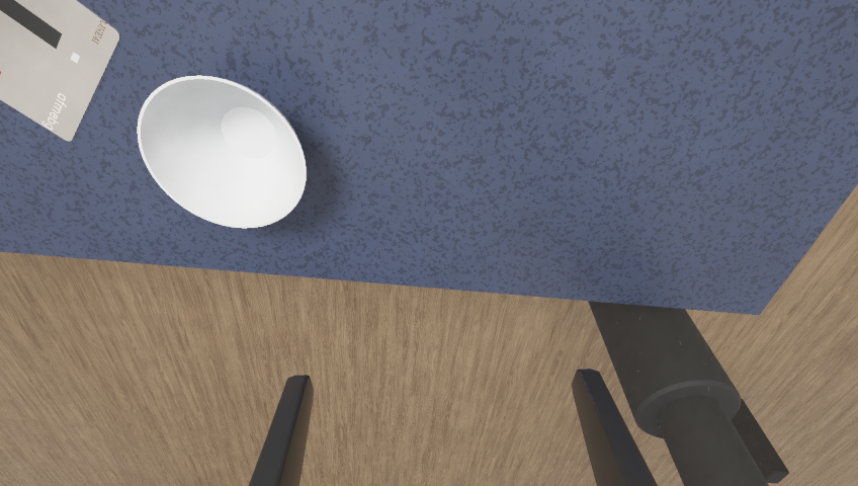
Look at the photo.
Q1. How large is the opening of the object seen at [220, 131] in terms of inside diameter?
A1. 8.5 centimetres

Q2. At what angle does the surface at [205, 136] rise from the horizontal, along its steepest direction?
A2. 49°

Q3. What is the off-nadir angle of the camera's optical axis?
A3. 36°

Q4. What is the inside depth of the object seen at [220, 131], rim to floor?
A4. 3.8 centimetres

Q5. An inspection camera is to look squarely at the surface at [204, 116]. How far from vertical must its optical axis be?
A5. 49°

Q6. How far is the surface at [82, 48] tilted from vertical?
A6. 90°

